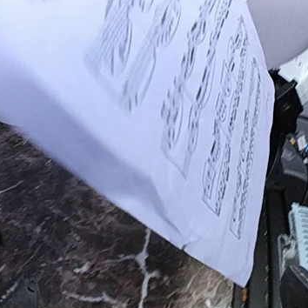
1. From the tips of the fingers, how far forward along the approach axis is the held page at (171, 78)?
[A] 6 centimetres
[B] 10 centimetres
[A]
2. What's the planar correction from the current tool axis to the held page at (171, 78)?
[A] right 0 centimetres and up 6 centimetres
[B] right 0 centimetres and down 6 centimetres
[A]
